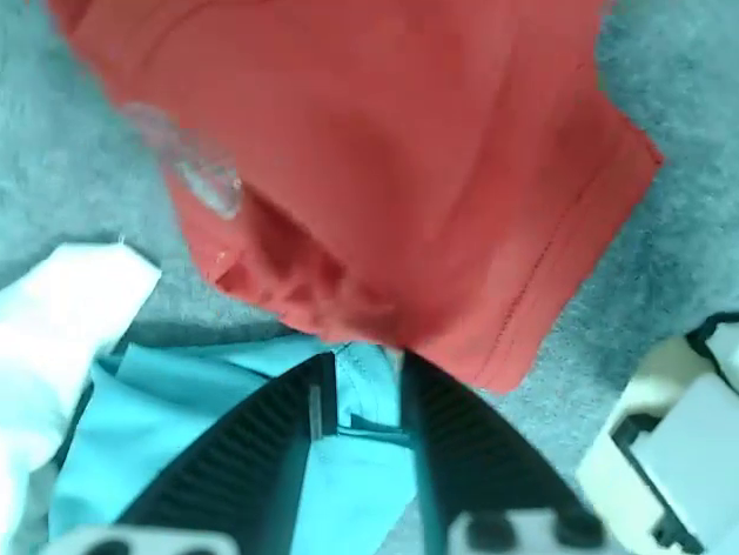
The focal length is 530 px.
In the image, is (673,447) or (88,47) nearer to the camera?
(88,47)

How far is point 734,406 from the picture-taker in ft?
0.566

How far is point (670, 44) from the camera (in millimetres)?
170

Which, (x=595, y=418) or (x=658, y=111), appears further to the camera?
(x=595, y=418)

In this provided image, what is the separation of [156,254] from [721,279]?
211 millimetres

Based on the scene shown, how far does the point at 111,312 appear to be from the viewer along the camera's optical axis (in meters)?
0.193

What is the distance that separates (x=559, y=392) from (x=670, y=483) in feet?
0.170

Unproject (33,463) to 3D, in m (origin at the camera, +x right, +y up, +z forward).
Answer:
(-0.119, -0.066, 0.187)

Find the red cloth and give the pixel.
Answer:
(380, 151)

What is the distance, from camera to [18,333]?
0.591ft

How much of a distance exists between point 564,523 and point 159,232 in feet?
0.536

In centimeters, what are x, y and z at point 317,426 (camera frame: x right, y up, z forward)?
(-1.2, -3.4, 12.1)

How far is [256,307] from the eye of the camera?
0.203 metres

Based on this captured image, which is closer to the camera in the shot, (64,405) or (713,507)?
(713,507)

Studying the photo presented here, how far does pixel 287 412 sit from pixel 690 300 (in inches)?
6.70

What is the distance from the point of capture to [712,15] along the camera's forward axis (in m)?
0.167

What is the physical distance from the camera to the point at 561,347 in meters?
0.213

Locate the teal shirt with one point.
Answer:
(227, 408)

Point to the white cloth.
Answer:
(61,313)

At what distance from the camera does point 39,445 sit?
0.186 meters
